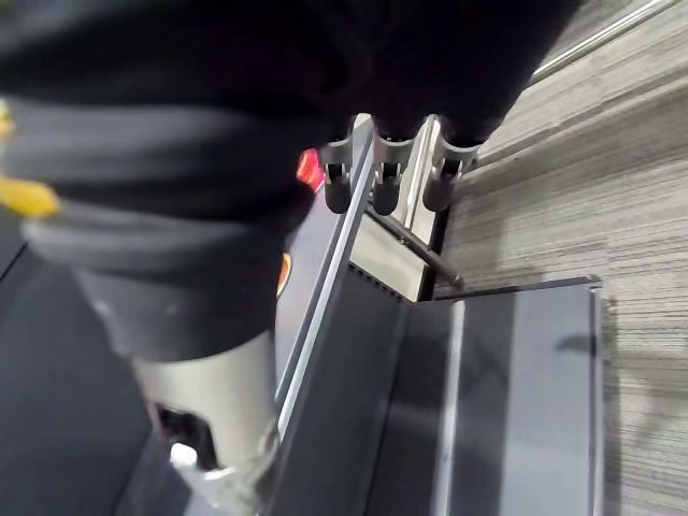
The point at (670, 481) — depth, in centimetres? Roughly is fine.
Approximately 41 centimetres.
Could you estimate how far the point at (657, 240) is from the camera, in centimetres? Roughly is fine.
Estimated at 56 centimetres.
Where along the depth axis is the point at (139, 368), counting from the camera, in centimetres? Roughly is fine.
Depth: 6 centimetres.
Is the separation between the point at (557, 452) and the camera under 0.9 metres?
yes
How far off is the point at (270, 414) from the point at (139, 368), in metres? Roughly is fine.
About 0.03 metres apart.
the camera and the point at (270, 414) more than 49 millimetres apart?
yes
